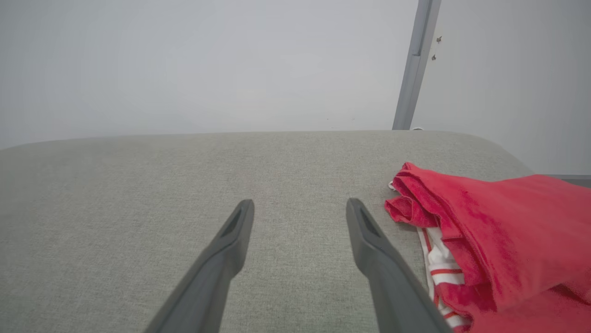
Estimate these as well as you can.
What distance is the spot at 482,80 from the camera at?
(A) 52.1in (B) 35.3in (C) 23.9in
(C) 23.9in
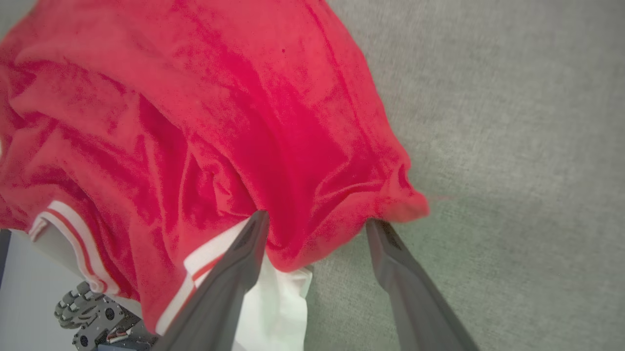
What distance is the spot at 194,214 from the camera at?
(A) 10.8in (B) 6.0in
(B) 6.0in
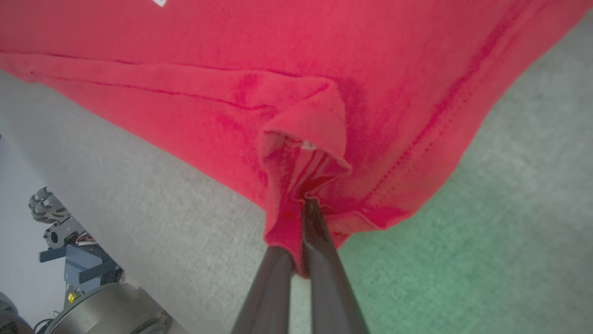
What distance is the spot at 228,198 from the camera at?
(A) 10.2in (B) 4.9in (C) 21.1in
(B) 4.9in
